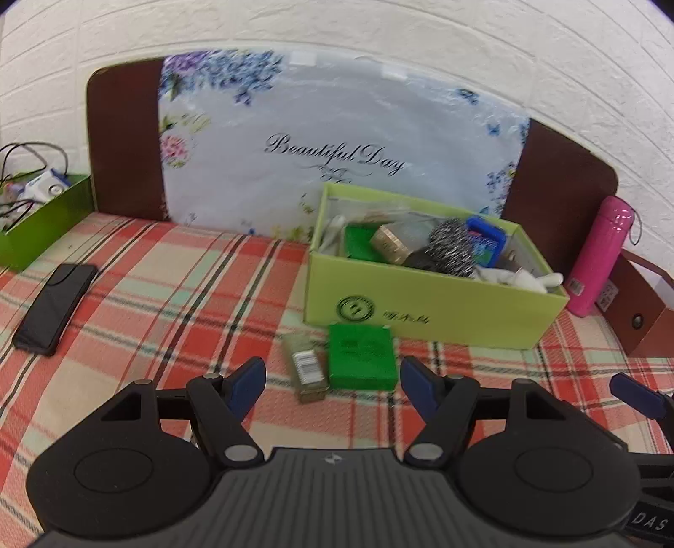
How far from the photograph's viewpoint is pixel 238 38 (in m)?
0.29

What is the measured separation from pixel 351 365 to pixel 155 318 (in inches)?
7.95

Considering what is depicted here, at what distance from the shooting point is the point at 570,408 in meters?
0.07

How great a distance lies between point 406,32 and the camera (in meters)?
0.28

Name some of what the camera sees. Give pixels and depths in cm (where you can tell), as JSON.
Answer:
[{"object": "lime green box", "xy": [426, 314], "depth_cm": 29.0}, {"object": "steel scourer", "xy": [453, 249], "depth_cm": 27.5}, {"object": "pale barcoded packet", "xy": [305, 366], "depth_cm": 24.9}, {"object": "floral board", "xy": [337, 143], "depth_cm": 35.4}, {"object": "small green box", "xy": [362, 356], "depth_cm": 26.3}, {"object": "black phone", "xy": [55, 307]}]

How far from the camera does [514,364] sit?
0.31 metres

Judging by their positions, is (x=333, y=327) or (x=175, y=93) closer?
(x=333, y=327)

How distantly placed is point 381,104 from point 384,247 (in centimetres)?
18.1

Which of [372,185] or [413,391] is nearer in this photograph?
[413,391]

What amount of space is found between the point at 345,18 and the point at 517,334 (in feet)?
1.38

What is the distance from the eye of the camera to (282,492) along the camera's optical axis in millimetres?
48

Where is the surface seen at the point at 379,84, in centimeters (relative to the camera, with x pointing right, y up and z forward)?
(5.5, 23.2, 30.5)

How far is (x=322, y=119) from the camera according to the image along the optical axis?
1.103 ft

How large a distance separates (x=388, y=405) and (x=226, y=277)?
0.23 m

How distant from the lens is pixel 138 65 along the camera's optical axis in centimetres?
29.0

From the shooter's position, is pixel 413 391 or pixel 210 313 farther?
pixel 210 313

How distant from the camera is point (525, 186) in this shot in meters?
0.36

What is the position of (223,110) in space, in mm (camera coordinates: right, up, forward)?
(-136, 218, 330)
